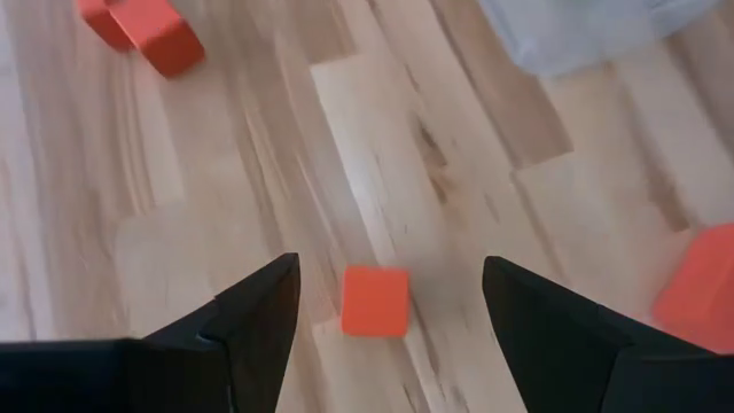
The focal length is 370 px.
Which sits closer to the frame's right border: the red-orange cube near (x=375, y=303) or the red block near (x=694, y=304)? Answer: the red block
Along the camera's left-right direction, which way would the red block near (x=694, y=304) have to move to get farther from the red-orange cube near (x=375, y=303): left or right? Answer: right
